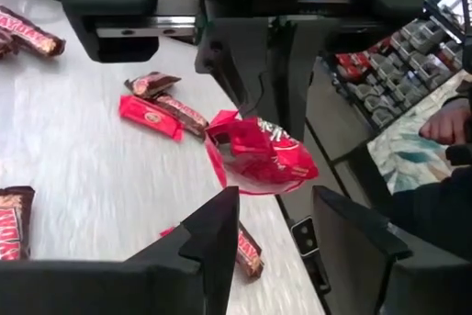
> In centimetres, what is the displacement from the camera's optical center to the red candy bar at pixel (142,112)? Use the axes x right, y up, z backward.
[-13.8, 5.3, -38.9]
